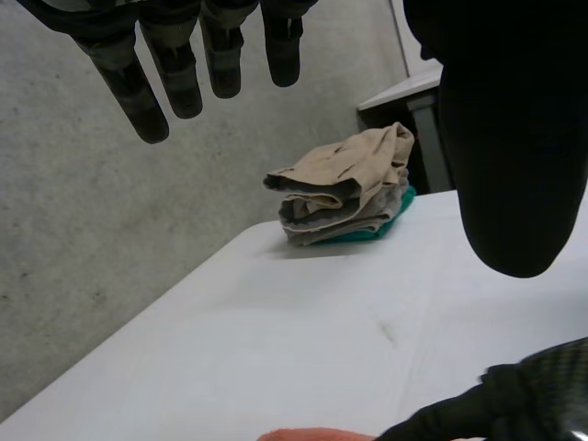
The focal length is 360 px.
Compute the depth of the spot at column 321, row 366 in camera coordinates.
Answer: 381 millimeters.
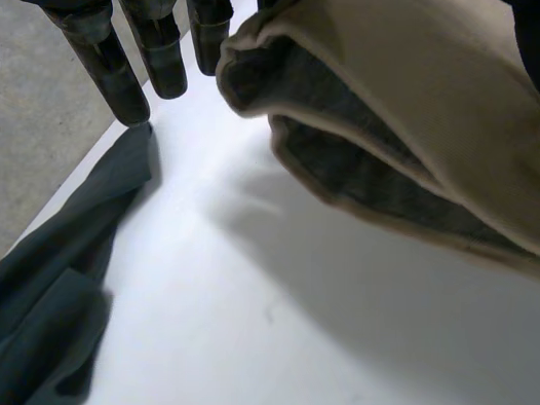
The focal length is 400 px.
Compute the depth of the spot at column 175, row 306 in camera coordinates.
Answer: 202 millimeters.
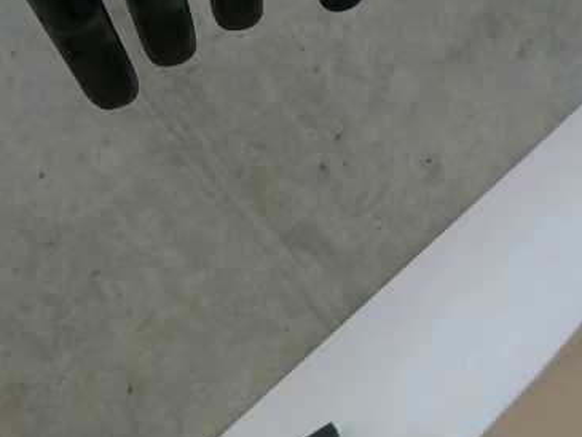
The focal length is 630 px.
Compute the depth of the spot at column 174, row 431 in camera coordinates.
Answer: 656 millimeters.
